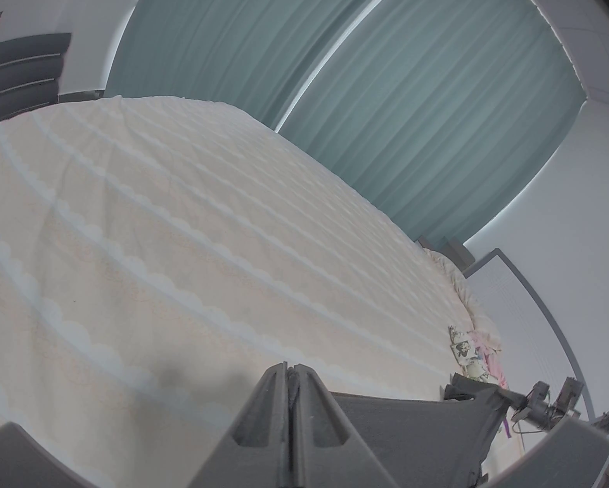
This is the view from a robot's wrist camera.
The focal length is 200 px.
whats closer to the camera the spot at pixel [132, 331] or the spot at pixel [260, 183] Answer: the spot at pixel [132, 331]
Camera-wise, the spot at pixel [132, 226] or the spot at pixel [337, 144], which is closer? Answer: the spot at pixel [132, 226]
How far into the scene is the spot at pixel [177, 304], counting from the camera? Answer: about 148 mm
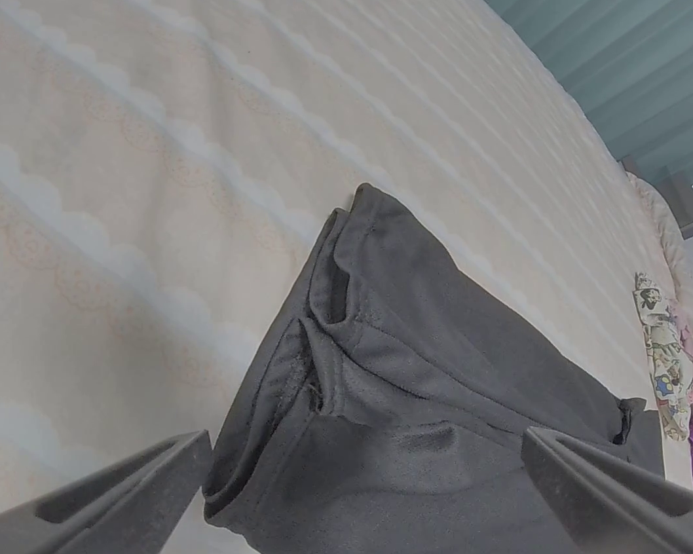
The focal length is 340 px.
whats closer to the camera the spot at pixel [314, 515] or the spot at pixel [290, 268] Answer: the spot at pixel [314, 515]
Camera-wise, the spot at pixel [220, 67] or the spot at pixel [589, 35], which is closer? Answer: the spot at pixel [220, 67]
How far into the scene is the spot at pixel [437, 327], counting from the camera? Answer: about 207 mm
